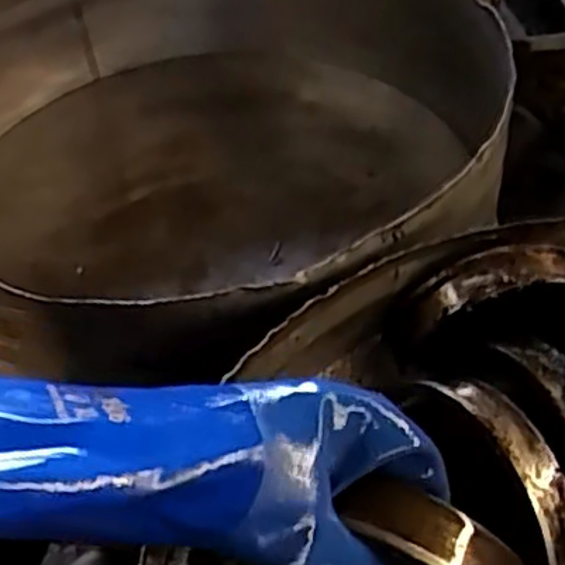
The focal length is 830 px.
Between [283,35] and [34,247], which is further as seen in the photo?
[283,35]

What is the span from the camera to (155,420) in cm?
35.6

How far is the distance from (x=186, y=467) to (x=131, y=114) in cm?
76.4

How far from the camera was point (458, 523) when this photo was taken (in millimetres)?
399

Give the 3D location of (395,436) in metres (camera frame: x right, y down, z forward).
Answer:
(0.054, 0.073, 0.392)

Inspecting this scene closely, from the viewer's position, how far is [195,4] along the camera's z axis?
3.387ft

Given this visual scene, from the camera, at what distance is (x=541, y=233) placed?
0.577 m

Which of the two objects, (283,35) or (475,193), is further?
(283,35)

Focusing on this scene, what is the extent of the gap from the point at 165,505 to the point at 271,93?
0.787m

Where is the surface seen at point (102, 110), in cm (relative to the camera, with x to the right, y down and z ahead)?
(-22.0, -21.1, 102.9)

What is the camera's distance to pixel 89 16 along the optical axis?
1038 millimetres

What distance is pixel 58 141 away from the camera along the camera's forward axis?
99.8cm

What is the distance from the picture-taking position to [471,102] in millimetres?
904

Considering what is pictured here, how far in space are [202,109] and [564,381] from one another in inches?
25.82

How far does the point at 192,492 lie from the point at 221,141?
72.1 cm

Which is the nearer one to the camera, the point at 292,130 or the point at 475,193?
the point at 475,193

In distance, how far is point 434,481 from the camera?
403 mm

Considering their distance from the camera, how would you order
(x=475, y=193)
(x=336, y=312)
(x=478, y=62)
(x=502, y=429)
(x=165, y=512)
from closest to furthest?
(x=165, y=512)
(x=502, y=429)
(x=336, y=312)
(x=475, y=193)
(x=478, y=62)

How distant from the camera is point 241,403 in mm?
380

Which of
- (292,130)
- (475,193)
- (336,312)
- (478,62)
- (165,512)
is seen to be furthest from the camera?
(292,130)

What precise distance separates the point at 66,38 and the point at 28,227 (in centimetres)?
26.4

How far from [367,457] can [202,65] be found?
780 mm

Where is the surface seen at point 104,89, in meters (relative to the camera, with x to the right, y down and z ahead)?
(-0.220, -0.240, 1.043)
